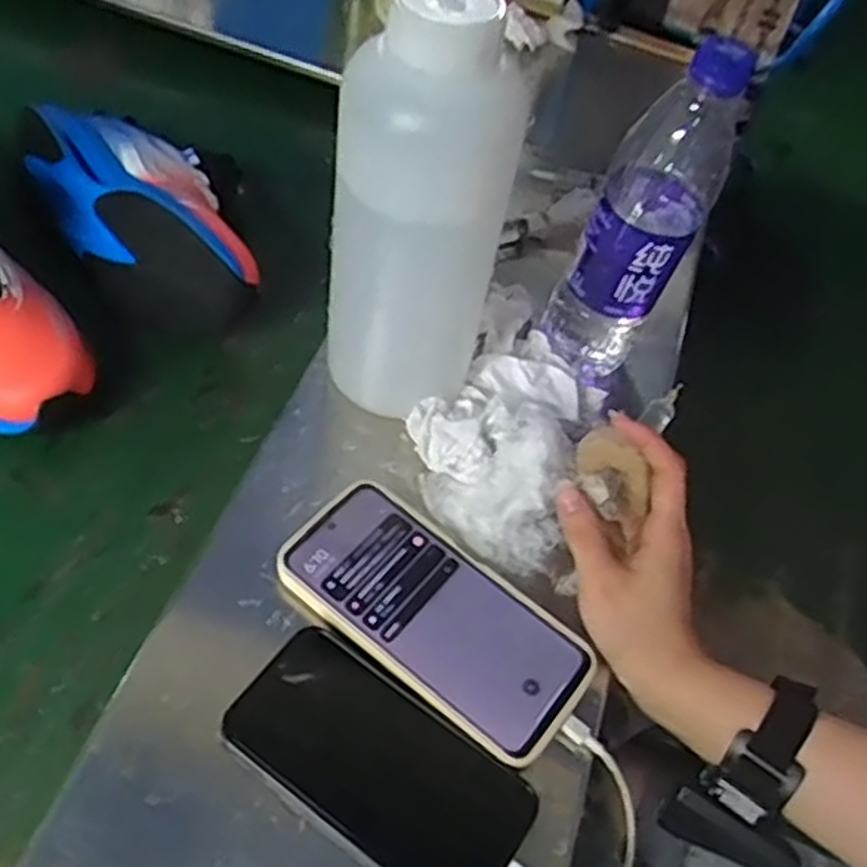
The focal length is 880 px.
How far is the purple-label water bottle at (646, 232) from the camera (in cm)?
53.5
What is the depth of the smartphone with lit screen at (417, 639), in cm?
47.7
